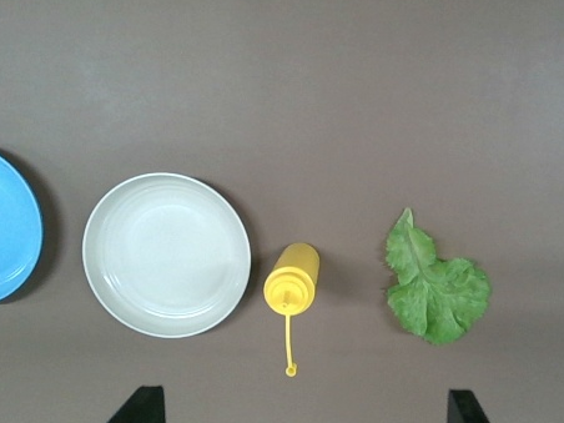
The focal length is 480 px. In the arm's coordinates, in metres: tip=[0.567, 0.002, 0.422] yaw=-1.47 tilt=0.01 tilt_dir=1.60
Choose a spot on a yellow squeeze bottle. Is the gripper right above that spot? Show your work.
Yellow squeeze bottle: at (291, 285)
Spot straight below the gripper: (334, 234)
Error right in the image ≈ -0.037 m
Error up in the image ≈ -0.026 m
Image right, in the arm's axes = (cos(yaw), sin(yaw)) = (cos(-1.47), sin(-1.47)) = (0.101, -0.995)
Image up, in the arm's axes = (-sin(yaw), cos(yaw)) = (0.995, 0.101)
Move = error right × image right + error up × image up = -0.037 × (0.101, -0.995) + (-0.026) × (0.995, 0.101) = (-0.030, 0.034) m
New position = tip + move = (0.567, 0.002) + (-0.030, 0.034) = (0.537, 0.036) m
Length of the move = √((-0.030)² + 0.034²) = 0.045 m
Lined up (within 0.02 m)? 0.045 ≥ 0.02, so no
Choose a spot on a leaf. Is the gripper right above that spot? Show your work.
Leaf: at (437, 298)
Spot straight below the gripper: (334, 234)
Error right in the image ≈ 0.123 m
Error up in the image ≈ -0.079 m
Image right, in the arm's axes = (cos(yaw), sin(yaw)) = (cos(-1.47), sin(-1.47)) = (0.101, -0.995)
Image up, in the arm's axes = (-sin(yaw), cos(yaw)) = (0.995, 0.101)
Move = error right × image right + error up × image up = 0.123 × (0.101, -0.995) + (-0.079) × (0.995, 0.101) = (-0.066, -0.130) m
New position = tip + move = (0.567, 0.002) + (-0.066, -0.130) = (0.501, -0.128) m
Length of the move = √((-0.066)² + (-0.130)²) = 0.146 m
Lined up (within 0.02 m)? 0.146 ≥ 0.02, so no
